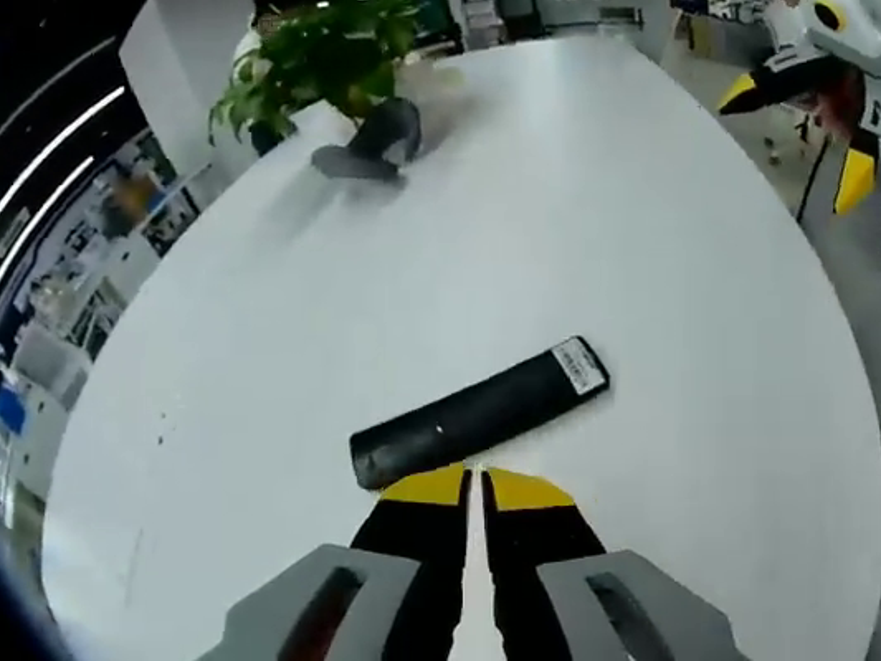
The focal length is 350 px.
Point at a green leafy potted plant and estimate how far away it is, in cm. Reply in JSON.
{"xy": [318, 53], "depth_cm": 35.4}
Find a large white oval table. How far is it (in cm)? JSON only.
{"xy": [643, 248], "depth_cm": 24.8}
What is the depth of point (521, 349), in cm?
21.7
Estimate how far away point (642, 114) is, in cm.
41.8
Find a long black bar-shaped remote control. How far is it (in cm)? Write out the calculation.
Pixel: (481, 410)
Endpoints: (464, 387), (492, 448)
Size in pixels = √((492 − 464)² + (448 − 387)²) = 67 px
True size ≈ 3.6 cm
Depth = focal length × true size ÷ size in pixels = 350 × 3.6 ÷ 67 = 18.8 cm
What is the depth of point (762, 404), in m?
0.146
